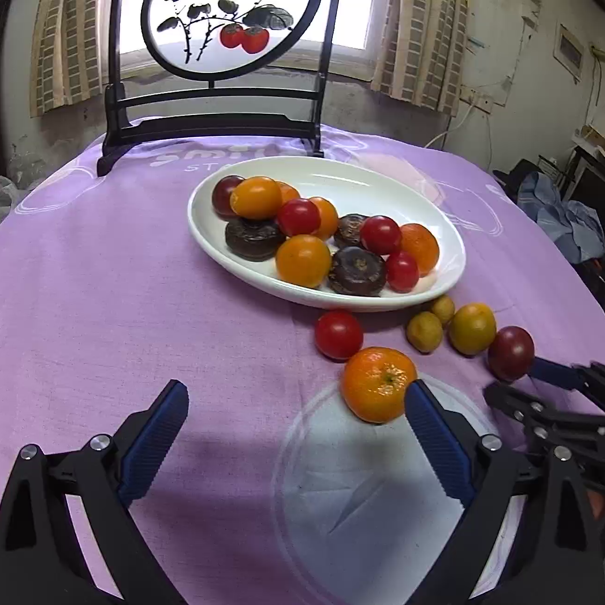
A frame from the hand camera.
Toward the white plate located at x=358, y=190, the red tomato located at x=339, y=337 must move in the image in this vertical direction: up.
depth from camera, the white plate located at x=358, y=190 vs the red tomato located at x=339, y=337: farther
